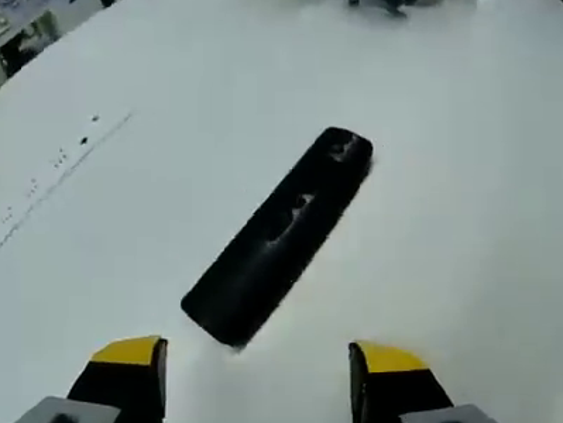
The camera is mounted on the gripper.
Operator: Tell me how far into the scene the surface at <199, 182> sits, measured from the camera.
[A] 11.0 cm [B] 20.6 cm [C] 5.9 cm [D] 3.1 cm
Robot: B
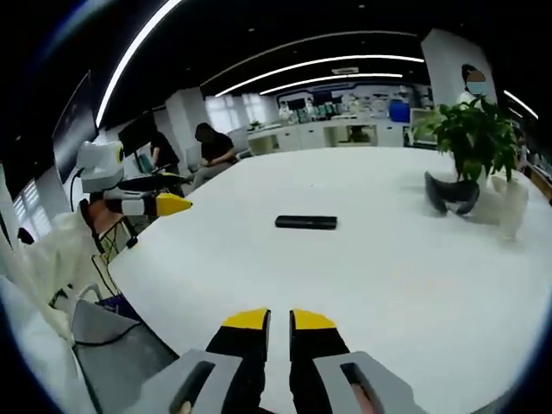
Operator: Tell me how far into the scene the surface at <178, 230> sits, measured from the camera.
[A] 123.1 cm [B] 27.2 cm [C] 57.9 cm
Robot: C
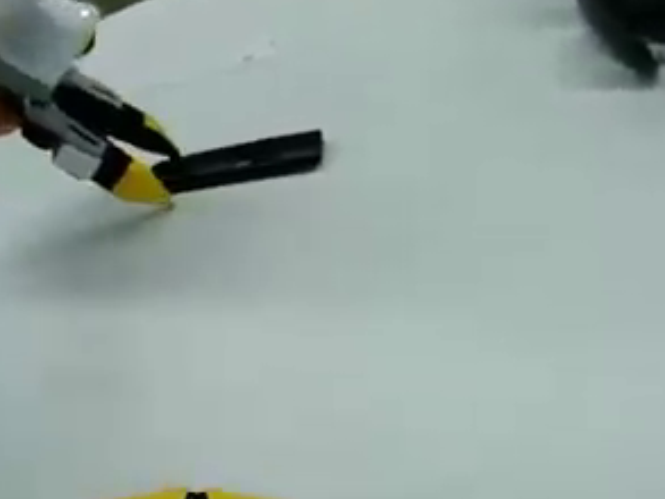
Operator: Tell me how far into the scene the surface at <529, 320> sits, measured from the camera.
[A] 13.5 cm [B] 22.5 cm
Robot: B
